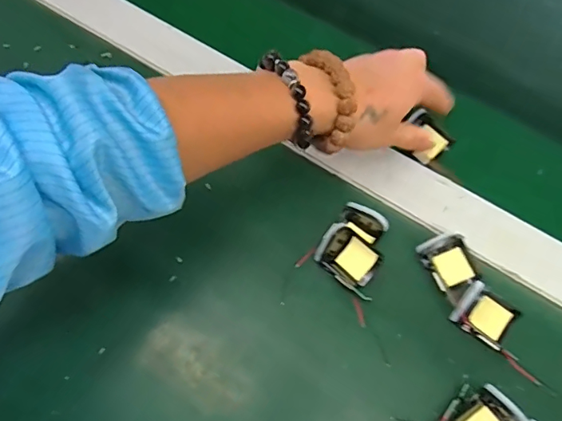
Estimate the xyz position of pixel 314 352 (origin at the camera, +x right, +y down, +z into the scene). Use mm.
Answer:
(25, 103, 352)

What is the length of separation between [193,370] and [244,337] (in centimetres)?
4.3

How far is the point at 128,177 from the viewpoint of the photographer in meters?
0.261

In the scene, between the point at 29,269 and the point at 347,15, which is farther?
the point at 347,15

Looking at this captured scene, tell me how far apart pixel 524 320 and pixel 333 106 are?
0.711ft

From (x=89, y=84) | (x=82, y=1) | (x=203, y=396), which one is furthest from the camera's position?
(x=82, y=1)

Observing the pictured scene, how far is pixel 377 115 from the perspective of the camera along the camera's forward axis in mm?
347

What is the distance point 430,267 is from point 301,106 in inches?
6.44

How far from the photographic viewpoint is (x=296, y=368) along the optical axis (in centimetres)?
35.0

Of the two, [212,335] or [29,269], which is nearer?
[29,269]

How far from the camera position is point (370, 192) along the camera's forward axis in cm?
40.9

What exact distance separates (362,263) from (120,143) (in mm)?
200

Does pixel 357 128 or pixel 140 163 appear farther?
pixel 357 128

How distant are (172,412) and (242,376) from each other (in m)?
0.054

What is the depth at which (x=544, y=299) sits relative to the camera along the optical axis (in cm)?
37.8

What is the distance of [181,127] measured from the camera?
0.903ft

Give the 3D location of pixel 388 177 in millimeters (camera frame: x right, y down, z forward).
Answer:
(91, -28, 413)

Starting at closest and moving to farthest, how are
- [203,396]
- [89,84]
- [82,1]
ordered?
[89,84] < [203,396] < [82,1]

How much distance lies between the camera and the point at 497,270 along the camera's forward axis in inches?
15.03

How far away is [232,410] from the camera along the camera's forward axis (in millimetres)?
343

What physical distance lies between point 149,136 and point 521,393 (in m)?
0.311

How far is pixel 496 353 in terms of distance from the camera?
1.176ft

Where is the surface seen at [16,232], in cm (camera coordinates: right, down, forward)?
(-12.4, 1.0, 22.8)
